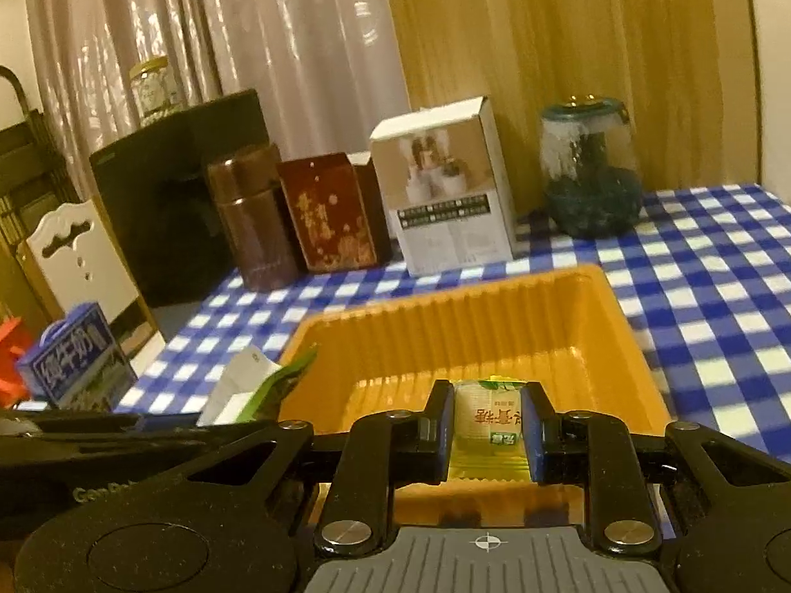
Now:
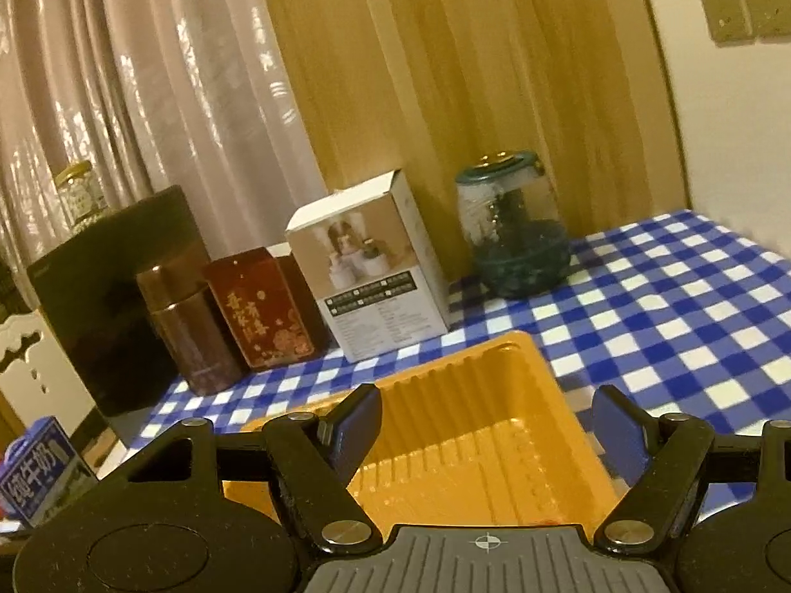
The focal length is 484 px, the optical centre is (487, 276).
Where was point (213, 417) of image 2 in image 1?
[266, 314]
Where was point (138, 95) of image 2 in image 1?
[218, 0]
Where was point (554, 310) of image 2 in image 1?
[619, 255]
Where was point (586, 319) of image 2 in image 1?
[649, 268]
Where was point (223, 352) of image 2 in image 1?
[284, 251]
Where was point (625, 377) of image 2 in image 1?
[681, 327]
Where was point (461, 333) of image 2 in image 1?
[526, 263]
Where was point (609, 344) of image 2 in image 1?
[669, 294]
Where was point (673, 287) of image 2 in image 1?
[735, 253]
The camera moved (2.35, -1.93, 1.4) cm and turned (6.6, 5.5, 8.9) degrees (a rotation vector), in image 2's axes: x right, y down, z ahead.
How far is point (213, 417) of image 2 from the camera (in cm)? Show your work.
Match in image 1: (266, 314)
Lens distortion: too large to triangulate
Estimated depth ≈ 52.2 cm
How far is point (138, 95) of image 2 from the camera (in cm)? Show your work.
Match in image 1: (218, 0)
Lens distortion: too large to triangulate
Estimated depth ≈ 123.5 cm
